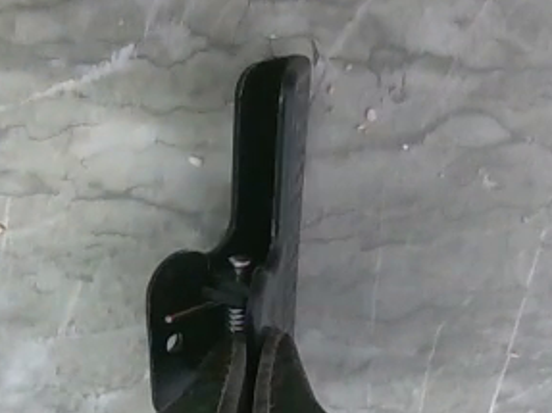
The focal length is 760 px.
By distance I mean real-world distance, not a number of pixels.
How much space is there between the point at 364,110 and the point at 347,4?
0.023m

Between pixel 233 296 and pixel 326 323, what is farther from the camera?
pixel 326 323

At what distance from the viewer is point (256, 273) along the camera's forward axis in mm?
144

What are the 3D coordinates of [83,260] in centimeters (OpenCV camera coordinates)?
(-4.1, 1.2, 16.2)

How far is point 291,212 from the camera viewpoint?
0.525 ft

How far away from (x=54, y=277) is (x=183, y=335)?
3.7 centimetres

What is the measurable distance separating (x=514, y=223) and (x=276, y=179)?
7.2cm

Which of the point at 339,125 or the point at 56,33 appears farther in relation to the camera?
the point at 339,125

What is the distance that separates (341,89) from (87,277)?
6.8 cm

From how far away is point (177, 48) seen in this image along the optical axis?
0.496ft

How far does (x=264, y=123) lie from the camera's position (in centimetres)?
14.7

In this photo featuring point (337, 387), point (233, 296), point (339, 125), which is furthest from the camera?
point (337, 387)

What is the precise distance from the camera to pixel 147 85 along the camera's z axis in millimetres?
152

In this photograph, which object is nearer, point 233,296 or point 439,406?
point 233,296

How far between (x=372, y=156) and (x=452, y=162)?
20mm

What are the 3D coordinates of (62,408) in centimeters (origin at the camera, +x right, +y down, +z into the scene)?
(-5.0, 4.7, 17.4)

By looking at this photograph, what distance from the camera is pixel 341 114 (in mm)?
164

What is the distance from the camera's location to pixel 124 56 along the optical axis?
149mm

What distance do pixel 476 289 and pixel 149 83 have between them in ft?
0.315

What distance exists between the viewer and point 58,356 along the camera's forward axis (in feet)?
0.554

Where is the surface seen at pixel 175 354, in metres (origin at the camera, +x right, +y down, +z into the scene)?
(-0.019, 0.028, 0.142)

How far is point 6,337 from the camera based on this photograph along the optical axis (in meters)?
0.164

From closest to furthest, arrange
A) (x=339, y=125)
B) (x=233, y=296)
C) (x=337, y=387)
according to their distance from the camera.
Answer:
1. (x=233, y=296)
2. (x=339, y=125)
3. (x=337, y=387)
